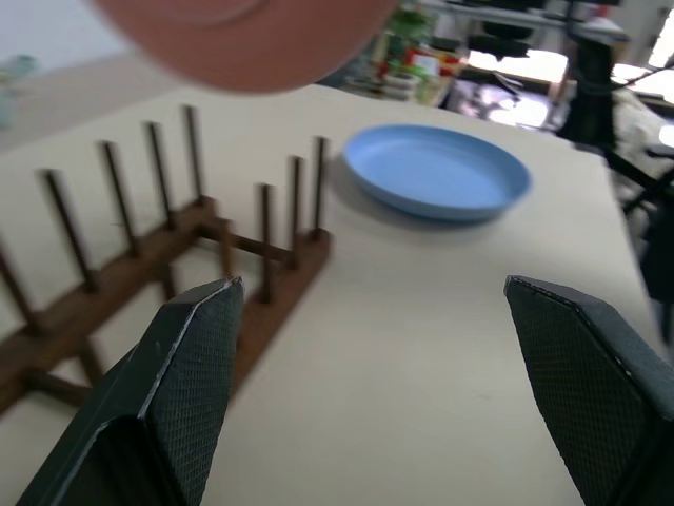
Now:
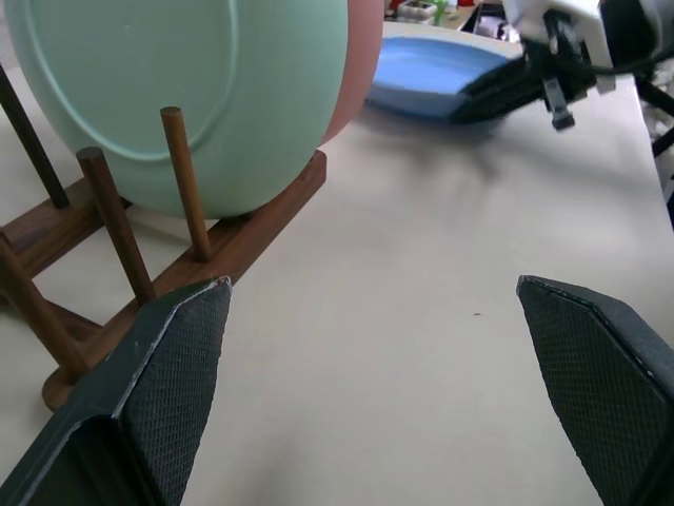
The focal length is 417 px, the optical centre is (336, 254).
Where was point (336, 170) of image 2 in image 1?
[342, 249]
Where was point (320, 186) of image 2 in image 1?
[329, 265]
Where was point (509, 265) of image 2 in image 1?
[506, 338]
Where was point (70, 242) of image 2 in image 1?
[98, 325]
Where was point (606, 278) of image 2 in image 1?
hidden
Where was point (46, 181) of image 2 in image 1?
[81, 269]
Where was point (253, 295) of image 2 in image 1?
[274, 375]
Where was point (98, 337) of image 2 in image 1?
hidden
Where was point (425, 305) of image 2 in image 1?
[434, 381]
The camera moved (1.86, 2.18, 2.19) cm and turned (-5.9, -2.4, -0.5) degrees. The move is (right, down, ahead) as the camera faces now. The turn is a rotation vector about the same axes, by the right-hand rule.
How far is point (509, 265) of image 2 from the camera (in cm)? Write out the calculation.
Same point in image 1: (506, 338)
Lens distortion: small
With the camera's turn undone = (506, 338) rotated by (5.9, 2.4, 0.5) degrees = (523, 297)
Shift in y = 297 − 265 = 32 px
Pixels from centre = 297 − 254 = 43 px
Depth = (focal length × move down − pixels from centre × move ahead) / shift = (417 × 2.18 − 43 × 2.19) / 32 = (909.06 − 94.17) / 32 = 814.89 / 32 = 25.5 cm
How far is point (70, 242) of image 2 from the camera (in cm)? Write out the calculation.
Same point in image 1: (98, 325)
Lens distortion: small
With the camera's turn undone = (98, 325) rotated by (5.9, 2.4, 0.5) degrees = (123, 278)
Shift in x = 123 − 70 = 53 px
Pixels from centre = 123 − 336 = -213 px
Depth = (focal length × move right − pixels from centre × move ahead) / shift = (417 × 1.86 − (-213) × 2.19) / 53 = (775.62 − (-466.47)) / 53 = 1242.09 / 53 = 23.4 cm
